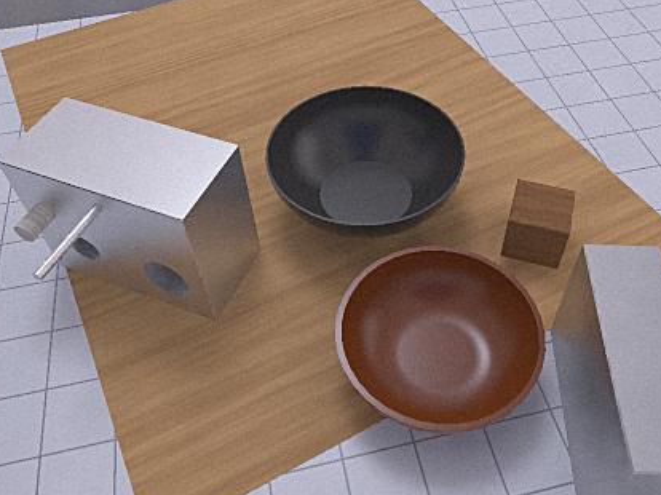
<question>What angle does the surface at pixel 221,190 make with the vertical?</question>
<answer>0°</answer>
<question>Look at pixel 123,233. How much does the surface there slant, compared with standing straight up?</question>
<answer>0°</answer>
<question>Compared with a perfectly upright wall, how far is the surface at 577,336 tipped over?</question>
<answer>0°</answer>
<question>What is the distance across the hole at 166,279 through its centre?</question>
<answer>1.1 inches</answer>
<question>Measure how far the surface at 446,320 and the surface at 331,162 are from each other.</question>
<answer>5.4 inches</answer>
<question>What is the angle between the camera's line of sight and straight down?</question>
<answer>38°</answer>
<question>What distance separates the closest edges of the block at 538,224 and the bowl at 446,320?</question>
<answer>1.1 inches</answer>
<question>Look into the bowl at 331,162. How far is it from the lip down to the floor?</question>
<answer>1.6 inches</answer>
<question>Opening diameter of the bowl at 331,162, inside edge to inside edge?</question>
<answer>4.5 inches</answer>
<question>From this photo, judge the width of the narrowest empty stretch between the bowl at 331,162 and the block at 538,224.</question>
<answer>1.3 inches</answer>
